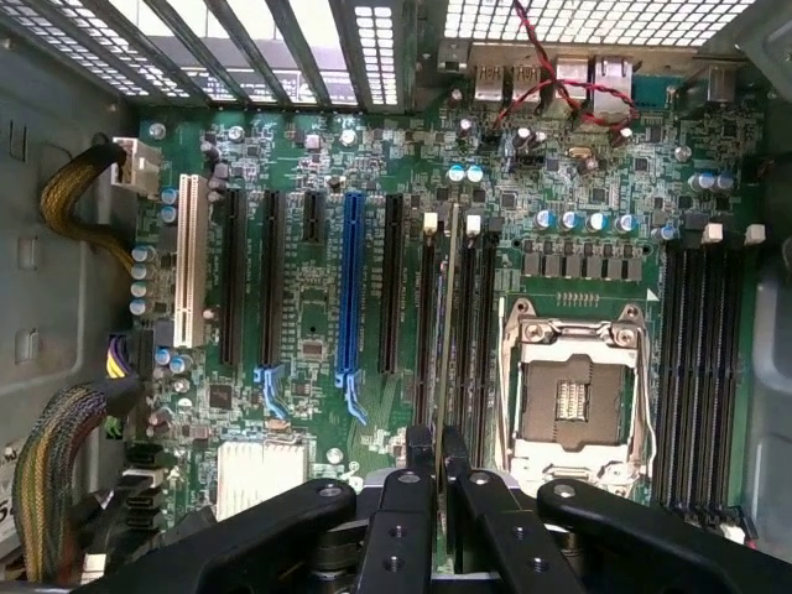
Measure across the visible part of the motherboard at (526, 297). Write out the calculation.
Physical span ≈ 31.5 cm
Edge pixels: (130, 306), (752, 293)
Span in pixels = √((752 - 130)² + (306 - 293)²) = 622 px
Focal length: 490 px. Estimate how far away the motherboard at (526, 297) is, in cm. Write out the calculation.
Depth = focal length × physical span / span in pixels = 490 × 31.5 / 622 = 24.8 cm
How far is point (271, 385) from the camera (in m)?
0.24
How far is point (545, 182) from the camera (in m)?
0.25
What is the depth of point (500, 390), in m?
0.24
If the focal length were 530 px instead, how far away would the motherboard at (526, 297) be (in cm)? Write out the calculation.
Depth = focal length × physical span / span in pixels = 530 × 31.5 / 622 = 26.8 cm
